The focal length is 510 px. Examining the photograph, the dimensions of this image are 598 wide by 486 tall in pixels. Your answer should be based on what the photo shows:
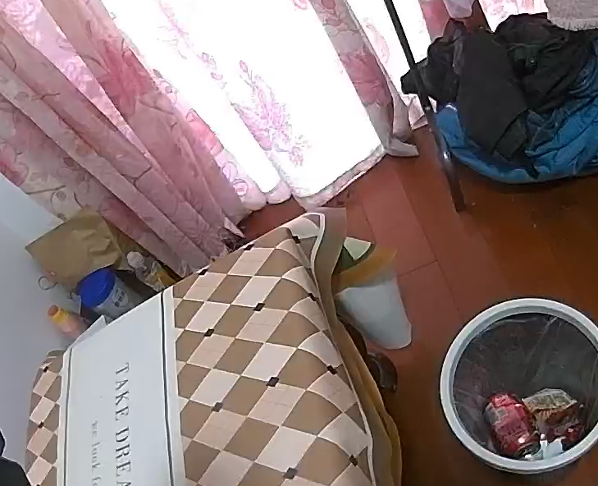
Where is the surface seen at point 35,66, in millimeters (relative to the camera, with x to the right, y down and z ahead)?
(-550, -409, 937)

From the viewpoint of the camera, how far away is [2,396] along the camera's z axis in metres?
1.09

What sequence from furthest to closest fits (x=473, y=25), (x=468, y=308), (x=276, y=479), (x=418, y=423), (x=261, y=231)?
1. (x=261, y=231)
2. (x=473, y=25)
3. (x=468, y=308)
4. (x=418, y=423)
5. (x=276, y=479)

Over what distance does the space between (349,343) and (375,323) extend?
0.23 meters

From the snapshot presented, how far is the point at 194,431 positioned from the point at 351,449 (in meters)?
0.21

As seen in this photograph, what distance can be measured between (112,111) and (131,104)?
4.6 cm

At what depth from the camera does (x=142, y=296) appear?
1491 millimetres

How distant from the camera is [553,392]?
0.74 meters

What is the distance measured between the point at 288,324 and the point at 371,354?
43.3 centimetres

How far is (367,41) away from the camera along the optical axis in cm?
111.4

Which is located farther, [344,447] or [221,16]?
[221,16]

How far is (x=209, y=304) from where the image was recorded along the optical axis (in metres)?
0.71

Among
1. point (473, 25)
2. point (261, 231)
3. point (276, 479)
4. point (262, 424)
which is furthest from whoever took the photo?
point (261, 231)

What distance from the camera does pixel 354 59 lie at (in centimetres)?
113.9

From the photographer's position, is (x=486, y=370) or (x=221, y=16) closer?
(x=486, y=370)

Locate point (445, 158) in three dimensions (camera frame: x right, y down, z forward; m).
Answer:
(0.318, -0.199, 1.094)

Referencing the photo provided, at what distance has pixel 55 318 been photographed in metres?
1.36

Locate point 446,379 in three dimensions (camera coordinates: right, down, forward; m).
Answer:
(0.201, 0.181, 0.650)

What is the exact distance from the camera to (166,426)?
61.5cm

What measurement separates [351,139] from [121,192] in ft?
1.93

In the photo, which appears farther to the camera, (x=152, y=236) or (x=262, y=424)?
(x=152, y=236)

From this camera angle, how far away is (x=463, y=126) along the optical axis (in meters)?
1.06

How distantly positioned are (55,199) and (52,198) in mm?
12
